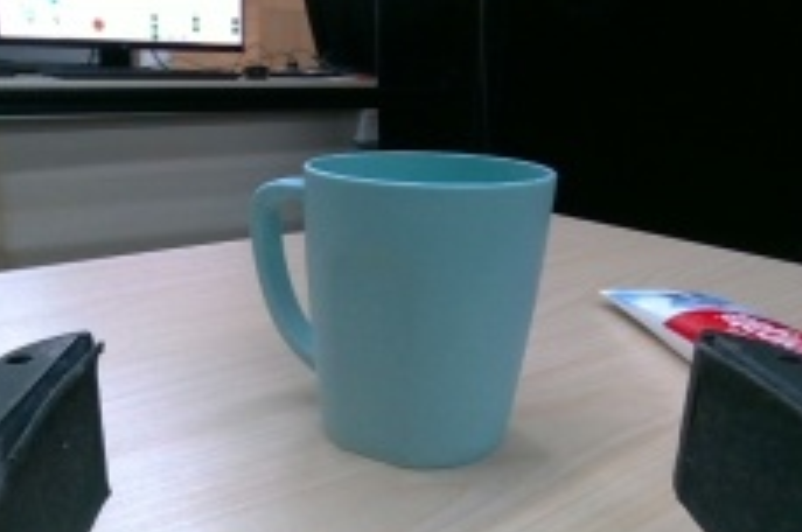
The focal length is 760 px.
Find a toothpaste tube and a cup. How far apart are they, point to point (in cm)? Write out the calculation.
Toothpaste tube: at (677, 316), depth ≈ 37.0 cm
Cup: at (425, 222), depth ≈ 23.0 cm
Offset across the image ≈ 14.6 cm
Depth offset = 37.0 - 23.0 = 14.0 cm
Total distance = √(offset across the image² + depth offset²) = √(14.6² + 14.0²) = 20.2 cm
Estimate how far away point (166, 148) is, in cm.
156.6
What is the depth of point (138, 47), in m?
1.730
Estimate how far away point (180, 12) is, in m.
1.743
